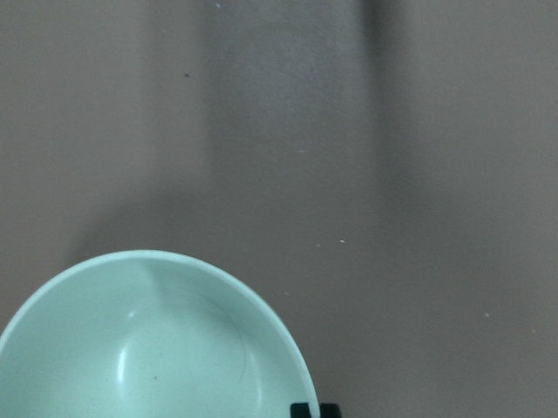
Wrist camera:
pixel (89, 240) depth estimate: 223 mm.
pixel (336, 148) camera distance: 220 mm.
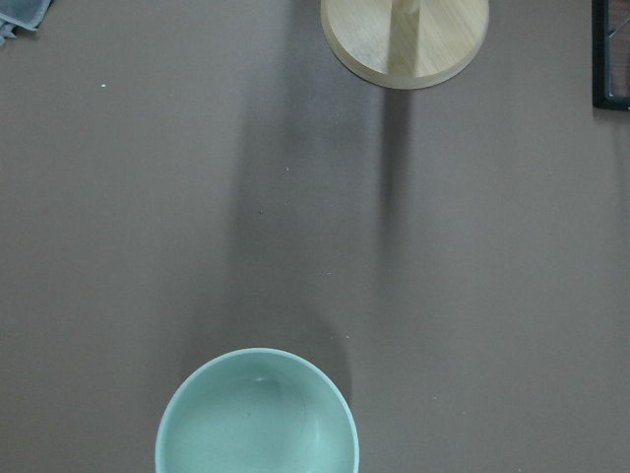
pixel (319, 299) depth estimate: 374 mm.
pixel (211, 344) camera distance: 368 mm.
